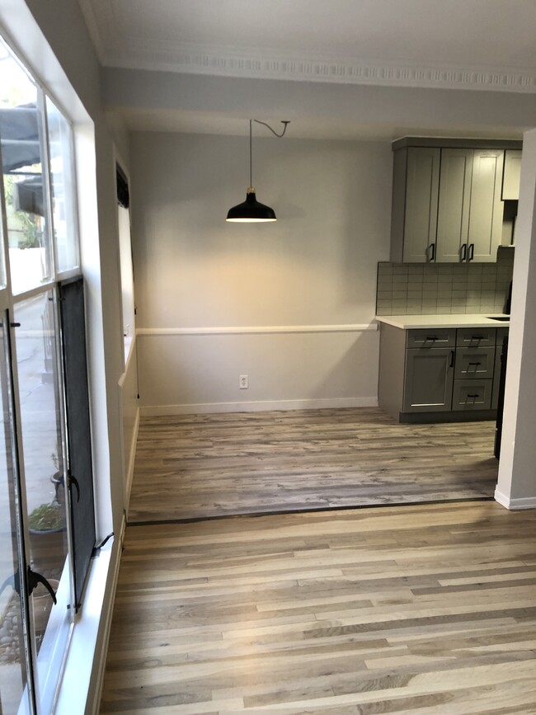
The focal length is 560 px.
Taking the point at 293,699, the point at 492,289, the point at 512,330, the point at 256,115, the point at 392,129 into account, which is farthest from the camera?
the point at 492,289

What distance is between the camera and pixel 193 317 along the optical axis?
16.9 feet

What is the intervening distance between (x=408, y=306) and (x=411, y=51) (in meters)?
3.02

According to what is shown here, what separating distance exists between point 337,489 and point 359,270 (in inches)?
96.5

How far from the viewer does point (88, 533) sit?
2.39m

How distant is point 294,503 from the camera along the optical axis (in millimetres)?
3457

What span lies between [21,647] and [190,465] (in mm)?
2719

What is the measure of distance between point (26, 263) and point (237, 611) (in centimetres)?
172

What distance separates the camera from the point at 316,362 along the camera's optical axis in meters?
5.44

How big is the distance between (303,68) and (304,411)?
3280 millimetres

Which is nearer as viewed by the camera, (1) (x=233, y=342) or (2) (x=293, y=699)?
(2) (x=293, y=699)

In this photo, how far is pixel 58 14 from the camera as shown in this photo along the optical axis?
1.53 meters

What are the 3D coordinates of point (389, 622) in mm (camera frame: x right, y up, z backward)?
(512, -1115, -2371)

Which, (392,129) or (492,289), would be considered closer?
(392,129)

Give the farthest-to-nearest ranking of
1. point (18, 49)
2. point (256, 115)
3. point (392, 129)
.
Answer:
point (392, 129), point (256, 115), point (18, 49)

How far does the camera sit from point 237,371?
532 cm

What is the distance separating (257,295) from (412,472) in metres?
2.19

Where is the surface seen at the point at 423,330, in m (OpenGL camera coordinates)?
(1.34, 0.24, -4.87)

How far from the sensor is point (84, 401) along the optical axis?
240 centimetres

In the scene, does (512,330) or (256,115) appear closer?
(256,115)

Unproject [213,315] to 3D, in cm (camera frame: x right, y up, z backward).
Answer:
(-51, 39, -520)

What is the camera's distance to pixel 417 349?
489cm

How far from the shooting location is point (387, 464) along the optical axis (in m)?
4.10
